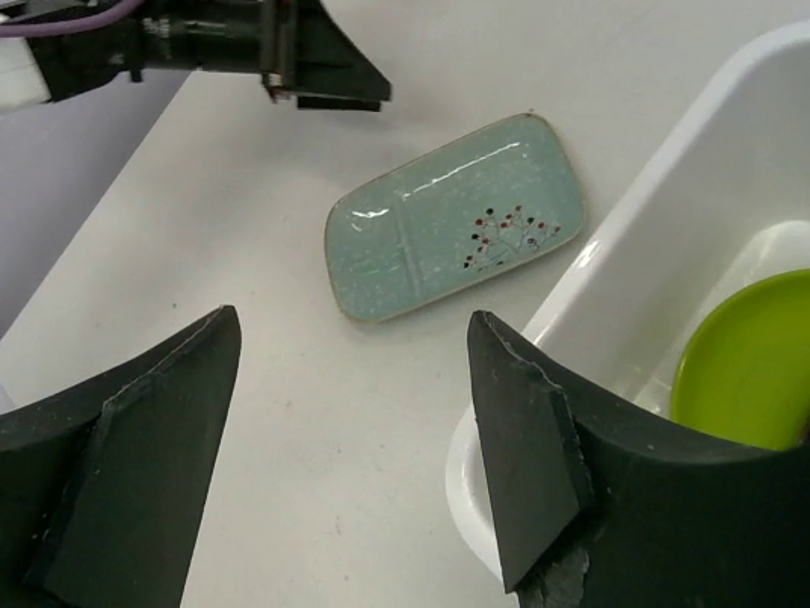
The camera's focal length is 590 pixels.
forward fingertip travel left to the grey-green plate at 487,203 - 25.8 centimetres
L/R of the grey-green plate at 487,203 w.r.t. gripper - right
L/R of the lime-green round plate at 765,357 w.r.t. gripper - right
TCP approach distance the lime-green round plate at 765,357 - 6.2 centimetres
